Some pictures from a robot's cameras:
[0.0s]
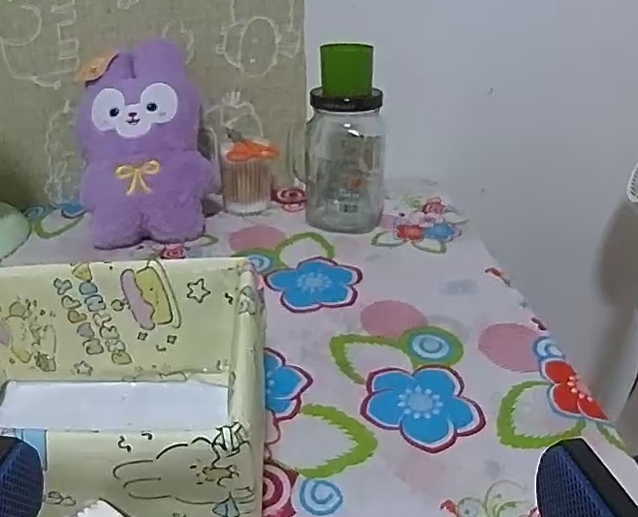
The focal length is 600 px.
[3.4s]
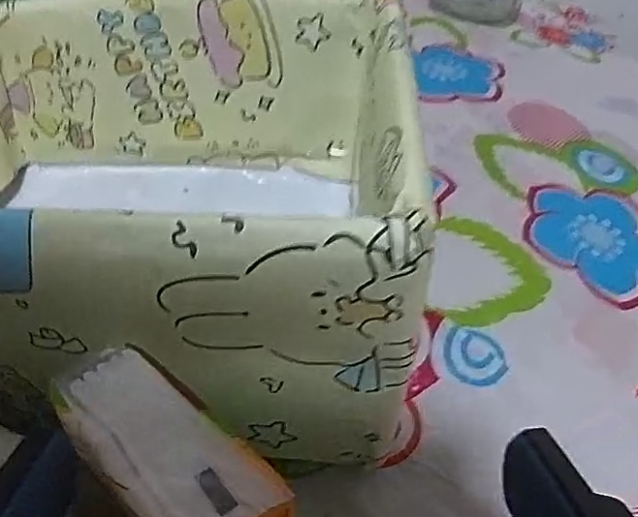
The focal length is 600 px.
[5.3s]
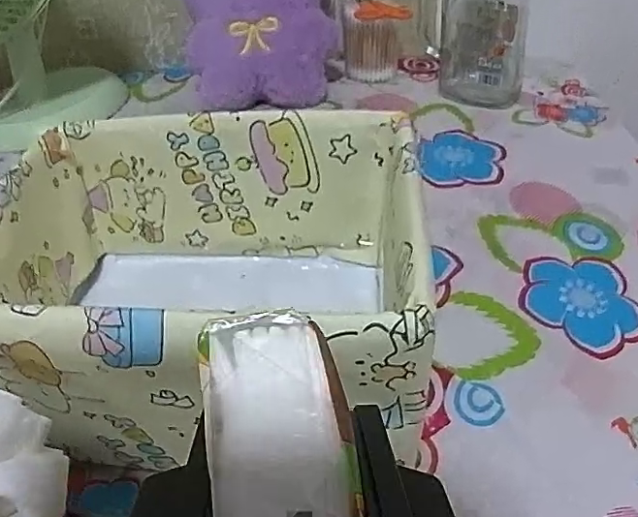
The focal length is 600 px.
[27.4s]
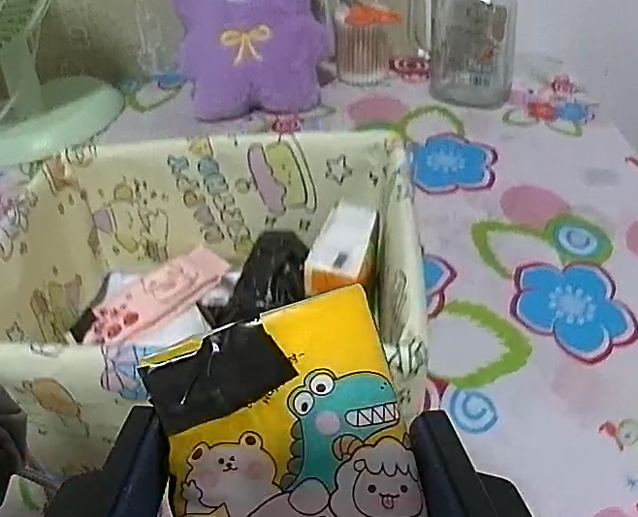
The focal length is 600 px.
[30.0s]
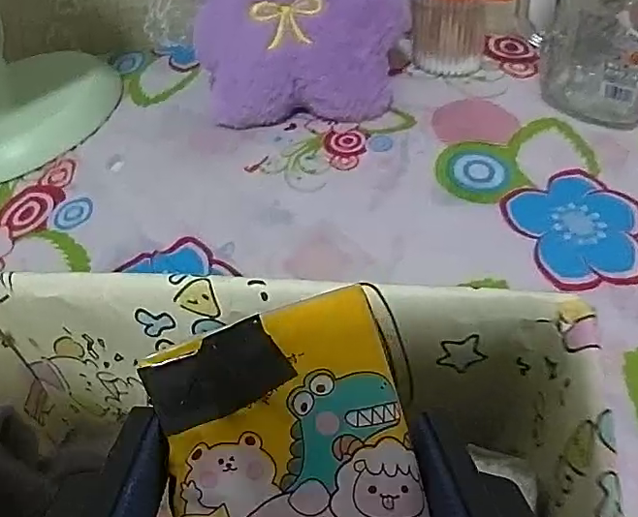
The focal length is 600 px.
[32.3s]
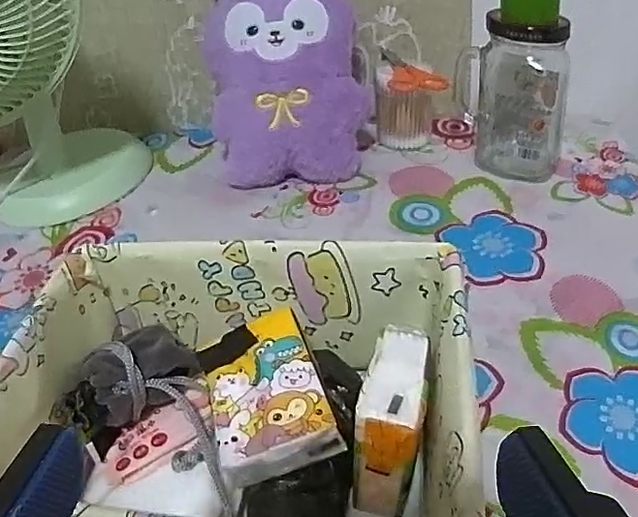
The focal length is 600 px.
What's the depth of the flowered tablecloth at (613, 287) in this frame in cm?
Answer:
38.3
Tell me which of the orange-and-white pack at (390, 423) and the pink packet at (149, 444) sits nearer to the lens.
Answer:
orange-and-white pack
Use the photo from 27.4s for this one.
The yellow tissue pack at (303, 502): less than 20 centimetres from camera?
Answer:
yes
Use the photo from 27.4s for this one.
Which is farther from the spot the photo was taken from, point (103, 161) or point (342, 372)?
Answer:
point (103, 161)
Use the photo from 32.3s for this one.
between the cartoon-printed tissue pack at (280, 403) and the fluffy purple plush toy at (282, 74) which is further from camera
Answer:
fluffy purple plush toy
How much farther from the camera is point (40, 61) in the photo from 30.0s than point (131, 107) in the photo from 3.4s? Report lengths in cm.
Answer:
20.0
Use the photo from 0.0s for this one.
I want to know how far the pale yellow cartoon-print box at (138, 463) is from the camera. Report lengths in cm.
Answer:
22.1
